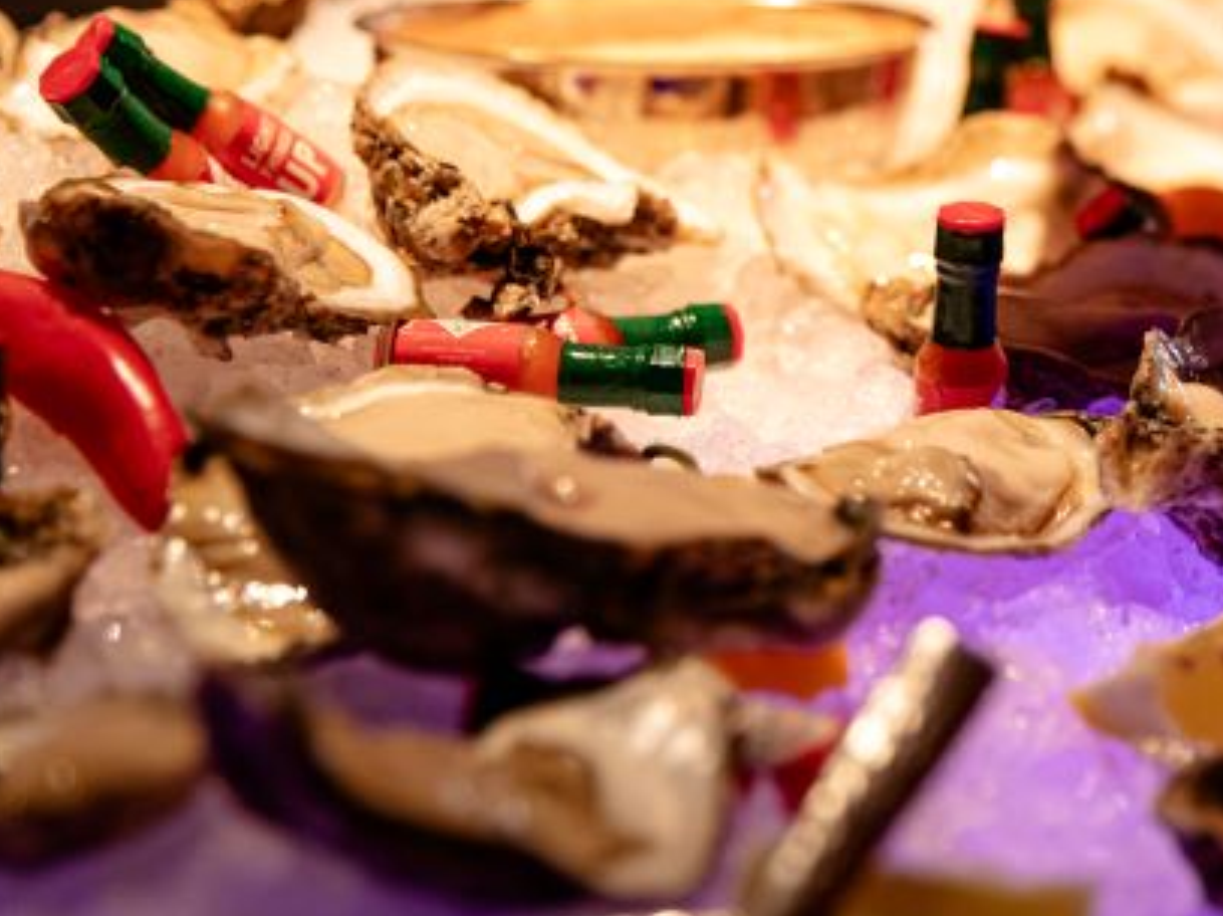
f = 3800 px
true-size winner the garnished oyster located at (x=522, y=525) vs the mini hot sauce bottle located at (x=549, y=363): The garnished oyster
the mini hot sauce bottle located at (x=549, y=363) z-depth: 30 inches
range the small metal bowl located at (x=691, y=67) to the mini hot sauce bottle located at (x=549, y=363): 8 inches
